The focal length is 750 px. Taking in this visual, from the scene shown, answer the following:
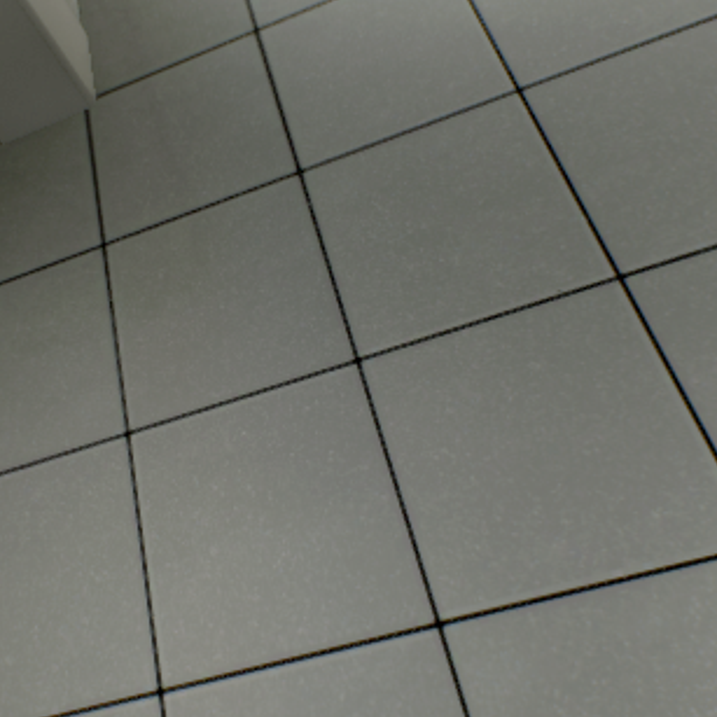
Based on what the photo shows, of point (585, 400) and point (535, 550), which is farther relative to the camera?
point (585, 400)

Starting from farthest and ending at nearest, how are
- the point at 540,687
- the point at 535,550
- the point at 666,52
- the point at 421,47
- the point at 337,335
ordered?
the point at 421,47
the point at 666,52
the point at 337,335
the point at 535,550
the point at 540,687

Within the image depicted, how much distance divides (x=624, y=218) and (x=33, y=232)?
53.0 inches

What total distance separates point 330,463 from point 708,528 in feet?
2.00

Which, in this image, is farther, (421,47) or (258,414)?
(421,47)

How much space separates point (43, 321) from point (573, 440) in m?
1.17

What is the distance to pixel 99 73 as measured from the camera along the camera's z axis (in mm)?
1978

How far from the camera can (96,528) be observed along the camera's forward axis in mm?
1436

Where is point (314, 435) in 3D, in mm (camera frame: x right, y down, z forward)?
(-96, 146, 1445)

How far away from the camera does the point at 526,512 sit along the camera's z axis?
1332mm

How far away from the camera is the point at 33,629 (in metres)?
1.37

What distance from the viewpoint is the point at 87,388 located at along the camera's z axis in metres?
1.57

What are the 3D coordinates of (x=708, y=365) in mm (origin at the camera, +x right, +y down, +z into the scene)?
(574, 9, 1387)

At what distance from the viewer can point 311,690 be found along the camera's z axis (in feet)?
4.15

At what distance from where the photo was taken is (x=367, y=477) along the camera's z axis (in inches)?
55.0

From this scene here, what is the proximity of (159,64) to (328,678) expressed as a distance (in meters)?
1.57

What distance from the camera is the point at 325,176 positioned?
5.55 ft

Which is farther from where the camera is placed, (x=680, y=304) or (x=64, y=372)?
(x=64, y=372)

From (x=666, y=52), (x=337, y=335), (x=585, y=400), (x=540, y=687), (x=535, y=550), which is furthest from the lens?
(x=666, y=52)

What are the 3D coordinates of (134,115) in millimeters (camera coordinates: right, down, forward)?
(-598, -643, 1886)

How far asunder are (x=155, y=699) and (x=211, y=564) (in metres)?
0.25

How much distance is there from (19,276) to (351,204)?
32.8 inches

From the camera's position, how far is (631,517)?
1305mm
